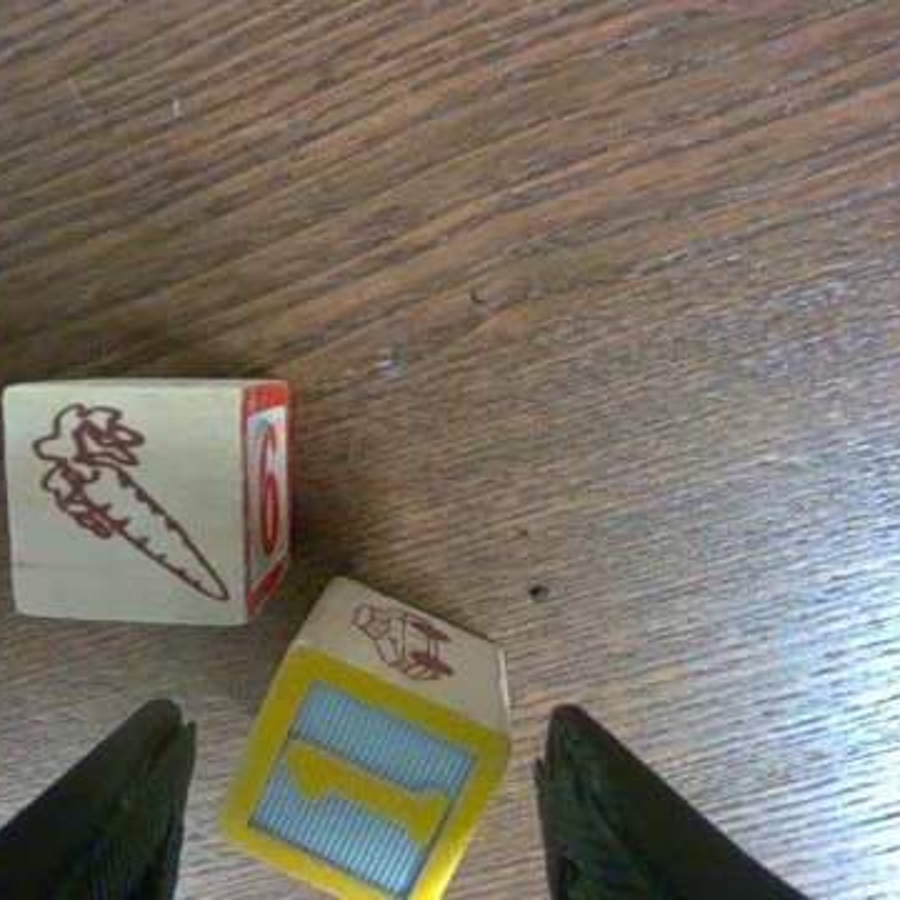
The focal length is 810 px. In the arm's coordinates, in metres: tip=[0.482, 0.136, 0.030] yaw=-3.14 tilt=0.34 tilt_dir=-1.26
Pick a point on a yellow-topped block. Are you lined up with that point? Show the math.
Yellow-topped block: at (381, 738)
Where the gripper would land: (363, 725)
Offset right in the picture: about 0.002 m
Offset up in the picture: about -0.001 m
Picture right, in the arm's axes = (cos(yaw), sin(yaw)) = (cos(-3.14), sin(-3.14)) = (-1.000, -0.002)
Picture up, in the arm's axes = (-sin(yaw), cos(yaw)) = (0.002, -1.000)
Move = offset right * picture right + offset up * picture up = 0.002 * (-1.000, -0.002) + (-0.001) * (0.002, -1.000) = (-0.002, 0.001) m
Goal = tip + move = (0.482, 0.136) + (-0.002, 0.001) = (0.480, 0.137) m
Distance to move = sqrt((-0.002)^2 + 0.001^2) = 0.002 m
Lined up (within 0.02 m)? 0.002 < 0.02, so yes
